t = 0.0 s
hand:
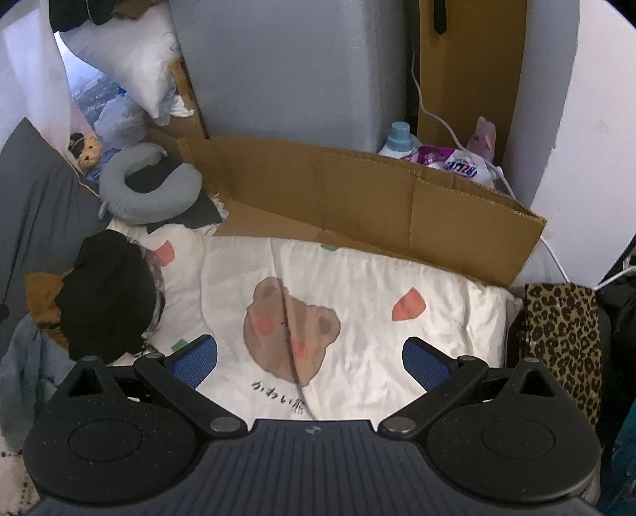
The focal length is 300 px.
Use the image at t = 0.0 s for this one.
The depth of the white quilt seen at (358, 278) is 59.2 centimetres.
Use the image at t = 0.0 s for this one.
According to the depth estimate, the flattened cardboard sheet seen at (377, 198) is 54.5 centimetres from the camera.
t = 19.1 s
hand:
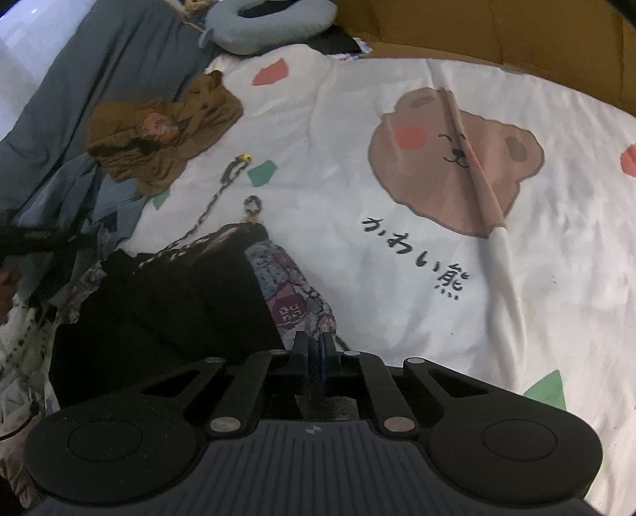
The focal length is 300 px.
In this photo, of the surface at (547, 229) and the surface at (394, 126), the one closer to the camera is the surface at (547, 229).
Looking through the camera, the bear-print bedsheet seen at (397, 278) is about 21.2 centimetres away.
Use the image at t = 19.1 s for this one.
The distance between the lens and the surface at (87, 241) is 42.8 centimetres.
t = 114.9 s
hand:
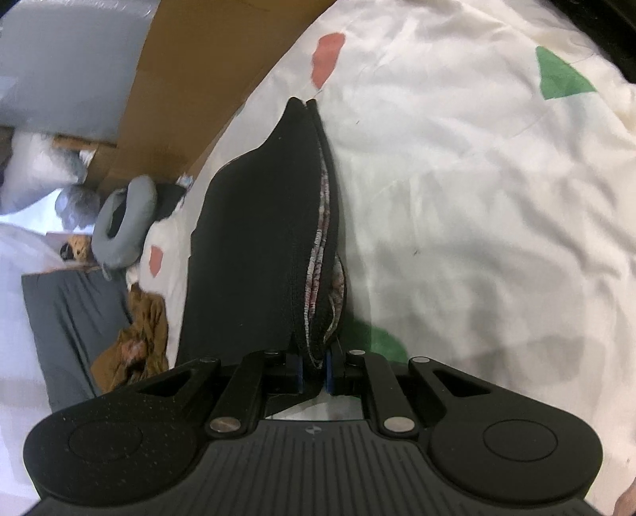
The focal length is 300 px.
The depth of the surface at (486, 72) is 12.0 centimetres.
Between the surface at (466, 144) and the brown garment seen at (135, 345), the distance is 73.0 centimetres.
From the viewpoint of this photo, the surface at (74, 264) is 72.8 centimetres away.
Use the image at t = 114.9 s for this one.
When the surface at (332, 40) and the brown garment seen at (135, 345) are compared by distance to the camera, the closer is the surface at (332, 40).
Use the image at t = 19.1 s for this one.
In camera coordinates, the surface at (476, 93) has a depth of 27.2 centimetres.
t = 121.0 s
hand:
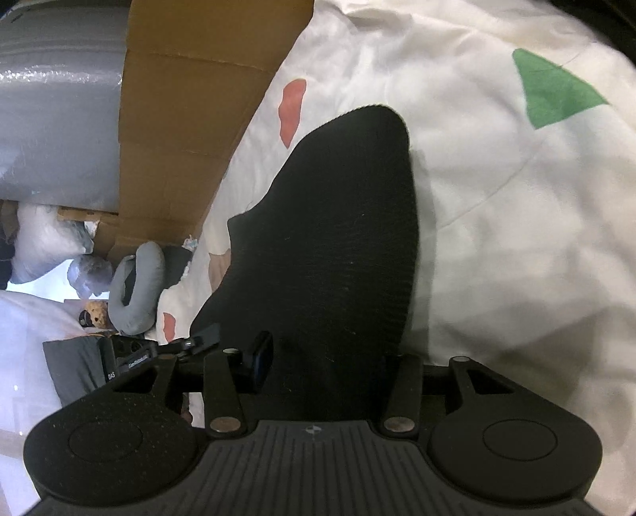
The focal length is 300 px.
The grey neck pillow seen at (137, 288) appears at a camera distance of 68.1 centimetres.
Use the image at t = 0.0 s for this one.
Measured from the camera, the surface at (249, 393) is 47.5 centimetres away.
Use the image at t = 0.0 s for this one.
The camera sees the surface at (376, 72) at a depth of 46.4 centimetres.
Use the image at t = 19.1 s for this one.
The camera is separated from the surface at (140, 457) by 4.0 centimetres.
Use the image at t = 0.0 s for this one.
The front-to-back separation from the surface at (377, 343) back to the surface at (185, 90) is 9.3 centimetres.
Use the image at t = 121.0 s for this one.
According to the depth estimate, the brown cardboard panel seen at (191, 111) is 37.4 centimetres from the camera.
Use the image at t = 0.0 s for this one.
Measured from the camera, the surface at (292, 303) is 57.2 centimetres away.
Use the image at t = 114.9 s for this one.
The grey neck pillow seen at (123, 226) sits 65.6 centimetres from the camera.
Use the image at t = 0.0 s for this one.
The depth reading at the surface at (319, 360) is 49.8 centimetres.
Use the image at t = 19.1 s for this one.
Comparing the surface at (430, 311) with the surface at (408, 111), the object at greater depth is the surface at (408, 111).
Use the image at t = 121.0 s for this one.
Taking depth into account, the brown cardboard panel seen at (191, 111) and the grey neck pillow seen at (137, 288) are 50.7 centimetres apart.
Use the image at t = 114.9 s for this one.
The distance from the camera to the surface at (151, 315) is 61.7 centimetres.
